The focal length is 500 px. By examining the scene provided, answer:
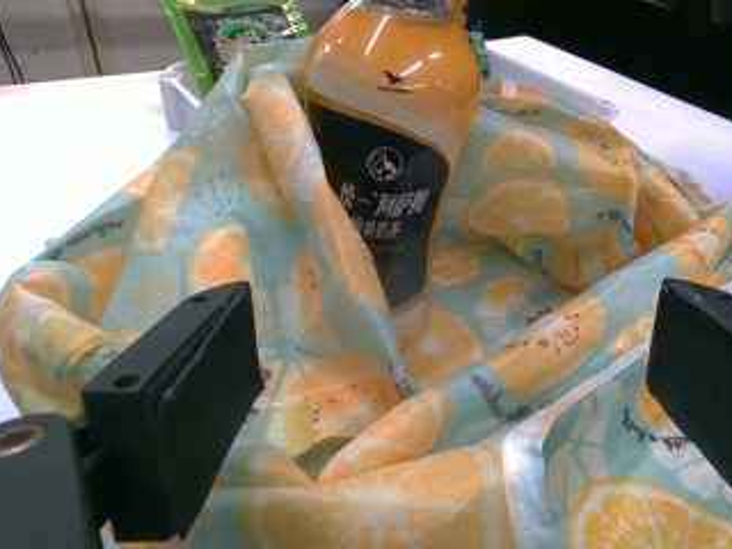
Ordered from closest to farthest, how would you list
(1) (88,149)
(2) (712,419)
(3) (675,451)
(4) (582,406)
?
1. (2) (712,419)
2. (4) (582,406)
3. (3) (675,451)
4. (1) (88,149)

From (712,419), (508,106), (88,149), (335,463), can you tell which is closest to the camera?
(712,419)

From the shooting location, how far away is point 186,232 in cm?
14.3

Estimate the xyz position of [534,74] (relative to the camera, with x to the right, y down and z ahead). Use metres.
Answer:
(0.161, -0.191, 0.461)

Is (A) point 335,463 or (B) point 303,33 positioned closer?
(A) point 335,463

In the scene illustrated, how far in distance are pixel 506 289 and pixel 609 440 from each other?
0.116 meters

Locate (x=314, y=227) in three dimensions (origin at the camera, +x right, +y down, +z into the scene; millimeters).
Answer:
(-14, -13, 139)

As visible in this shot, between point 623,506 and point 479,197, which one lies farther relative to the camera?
point 479,197

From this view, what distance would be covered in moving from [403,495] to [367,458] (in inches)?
0.63

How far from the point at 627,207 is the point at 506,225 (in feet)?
0.185

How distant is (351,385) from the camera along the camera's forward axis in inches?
5.43

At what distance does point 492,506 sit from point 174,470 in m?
0.057

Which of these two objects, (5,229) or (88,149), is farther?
(88,149)

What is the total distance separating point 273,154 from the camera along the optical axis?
14.9 cm

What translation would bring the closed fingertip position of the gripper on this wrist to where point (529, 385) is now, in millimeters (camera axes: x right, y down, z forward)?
(27, 23, 22)

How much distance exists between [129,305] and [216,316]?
2.49 inches

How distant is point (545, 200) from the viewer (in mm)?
233

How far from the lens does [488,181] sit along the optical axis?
237 mm

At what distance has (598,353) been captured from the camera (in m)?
0.148

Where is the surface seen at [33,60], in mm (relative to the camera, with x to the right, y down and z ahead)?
(-817, -528, 1285)

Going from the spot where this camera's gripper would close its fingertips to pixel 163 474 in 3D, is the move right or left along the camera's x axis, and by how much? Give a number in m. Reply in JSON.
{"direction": "left", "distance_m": 0.045}

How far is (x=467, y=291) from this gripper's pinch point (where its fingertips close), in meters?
0.149

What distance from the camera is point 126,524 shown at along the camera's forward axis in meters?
0.068

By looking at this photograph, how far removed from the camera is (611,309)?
0.153 meters

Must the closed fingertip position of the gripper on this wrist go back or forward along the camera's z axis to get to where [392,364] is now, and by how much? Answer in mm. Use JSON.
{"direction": "forward", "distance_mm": 22}

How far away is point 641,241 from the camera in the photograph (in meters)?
0.224

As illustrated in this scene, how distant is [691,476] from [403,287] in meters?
0.120
